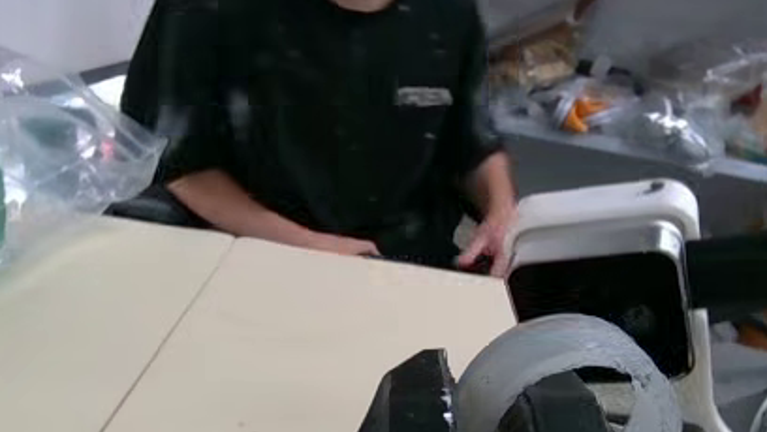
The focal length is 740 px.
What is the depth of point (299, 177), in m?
0.942
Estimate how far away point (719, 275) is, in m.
0.170
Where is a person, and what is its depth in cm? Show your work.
Pixel: (331, 91)
Opposite edges: (130, 71), (485, 71)
Size in the image = 485 - 130 = 355 px
Actual size ≈ 46.6 cm
Depth = focal length × actual size / size in the image = 740 × 46.6 / 355 = 97.1 cm
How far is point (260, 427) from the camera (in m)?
0.435
